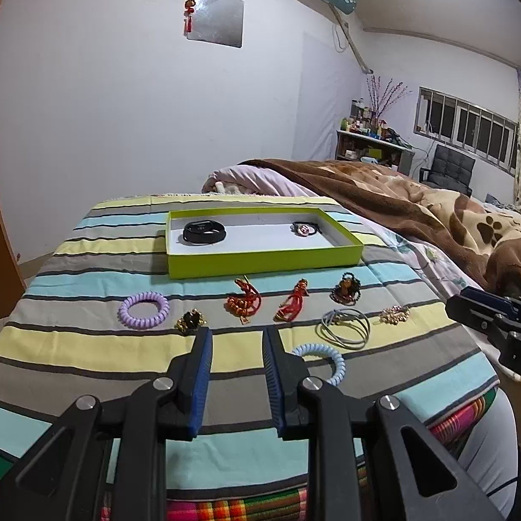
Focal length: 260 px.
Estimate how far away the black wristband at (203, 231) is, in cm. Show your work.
Actual span ≈ 6.4 cm
Edge pixels: (183, 231), (225, 231)
Apparent span = 225 - 183 = 42 px
Depth = focal length * actual span / apparent span = 260 * 6.4 / 42 = 39.6 cm
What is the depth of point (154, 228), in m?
0.430
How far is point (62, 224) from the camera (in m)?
1.130
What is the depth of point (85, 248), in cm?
35.7
